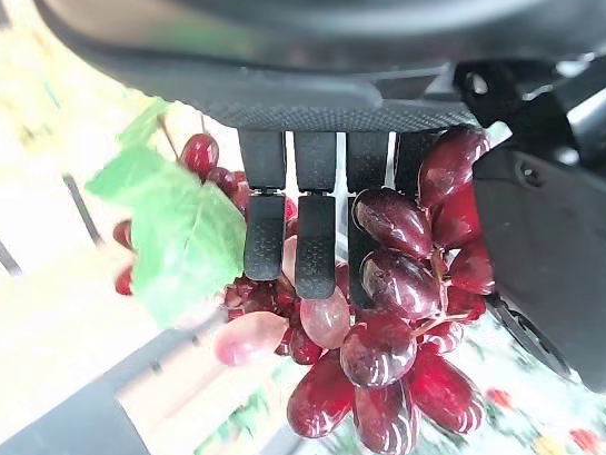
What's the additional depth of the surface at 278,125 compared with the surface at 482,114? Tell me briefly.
It's 26 mm farther away.
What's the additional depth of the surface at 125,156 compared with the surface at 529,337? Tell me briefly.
It's 46 mm farther away.
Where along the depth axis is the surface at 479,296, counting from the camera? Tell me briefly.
Around 91 mm.
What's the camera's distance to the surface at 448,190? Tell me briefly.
I'd estimate 87 mm.
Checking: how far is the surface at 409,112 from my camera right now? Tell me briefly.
About 72 mm.
